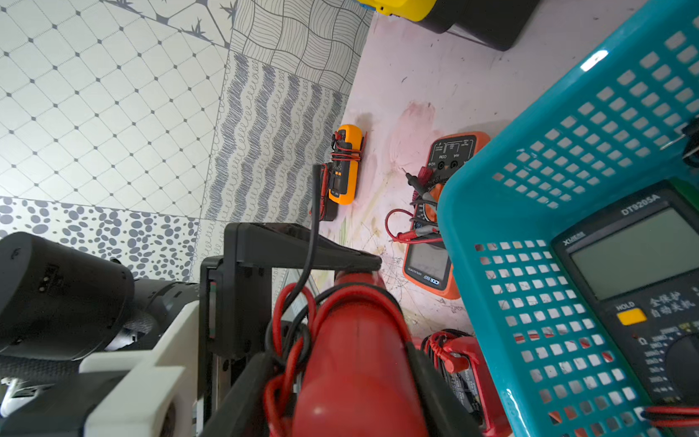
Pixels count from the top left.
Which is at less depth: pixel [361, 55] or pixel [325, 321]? Pixel [325, 321].
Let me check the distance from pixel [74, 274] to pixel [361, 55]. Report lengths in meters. Roughly 0.647 m.
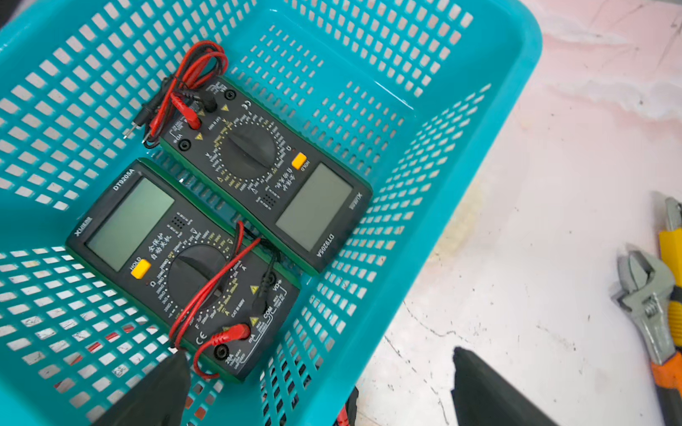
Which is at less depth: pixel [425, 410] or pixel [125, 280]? Pixel [125, 280].
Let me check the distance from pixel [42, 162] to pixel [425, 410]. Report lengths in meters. Roughly 0.342 m.
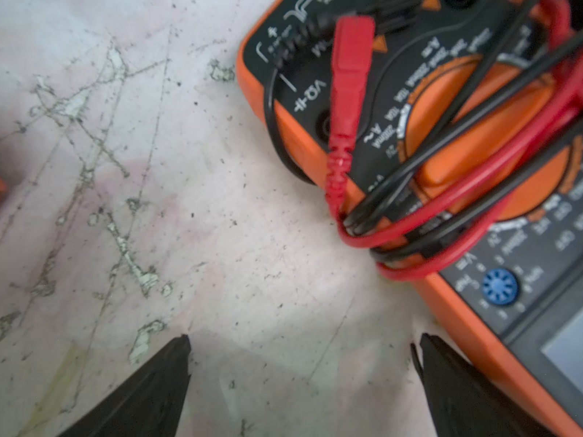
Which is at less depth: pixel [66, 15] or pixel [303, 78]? Pixel [303, 78].
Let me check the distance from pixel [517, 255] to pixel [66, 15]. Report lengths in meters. Roughly 0.192 m.
